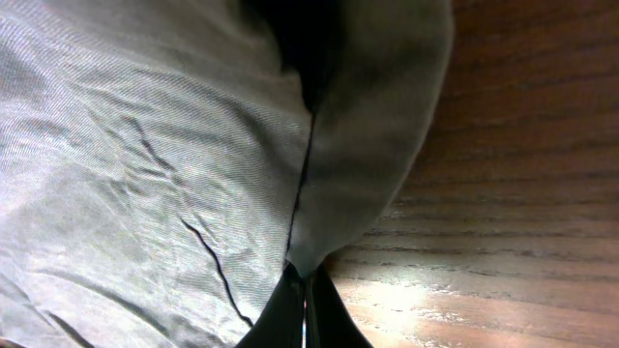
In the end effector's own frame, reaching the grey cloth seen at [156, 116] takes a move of 40 millimetres to the left, 50 millimetres up and 9 millimetres forward.
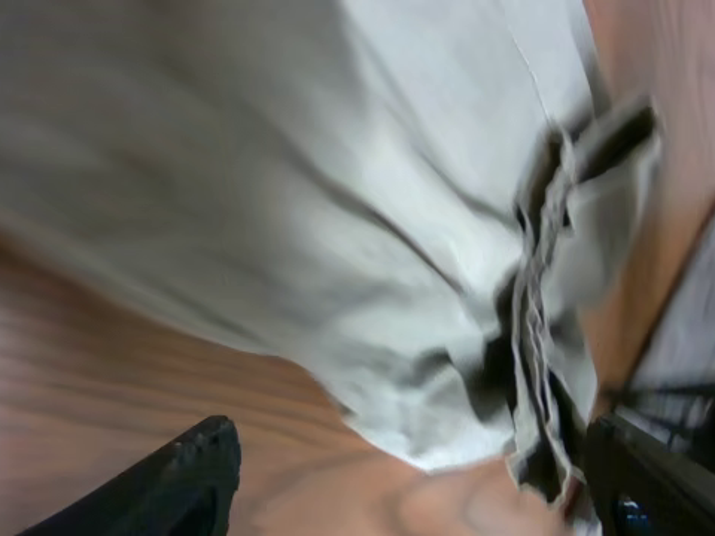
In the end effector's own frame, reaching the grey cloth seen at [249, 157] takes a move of 61 millimetres to the left, 30 millimetres up and 111 millimetres forward.
